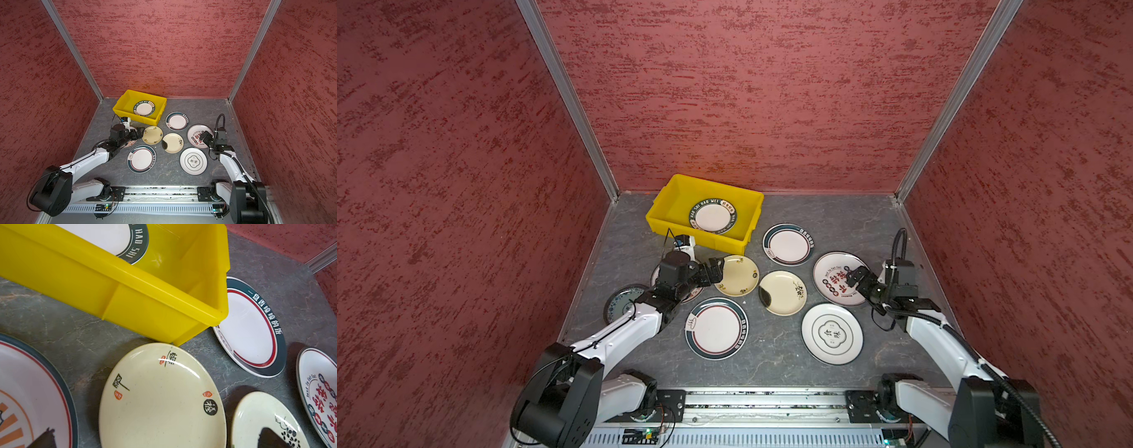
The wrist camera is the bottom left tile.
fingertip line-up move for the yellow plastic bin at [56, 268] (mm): left 90; up 45
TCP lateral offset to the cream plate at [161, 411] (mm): right 7
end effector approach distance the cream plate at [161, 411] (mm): 105
